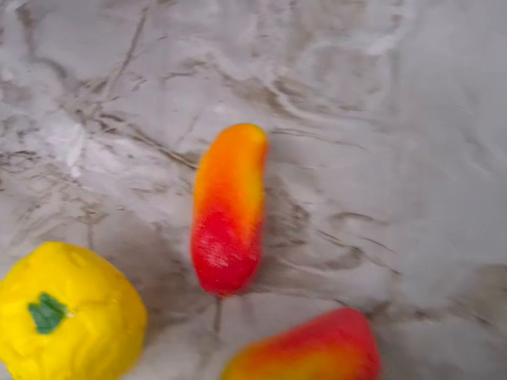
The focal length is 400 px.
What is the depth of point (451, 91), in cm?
24.4
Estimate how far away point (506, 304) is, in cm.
20.8
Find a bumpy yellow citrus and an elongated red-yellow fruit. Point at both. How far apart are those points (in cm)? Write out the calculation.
Bumpy yellow citrus: at (64, 326), depth ≈ 15.6 cm
Elongated red-yellow fruit: at (291, 376), depth ≈ 16.8 cm
Offset in the image plane ≈ 9.3 cm
Depth offset = 16.8 − 15.6 = 1.2 cm
Straight-line distance = √(offset in the image plane² + depth offset²) = √(9.3² + 1.2²) = 9.4 cm
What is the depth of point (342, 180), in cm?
23.3
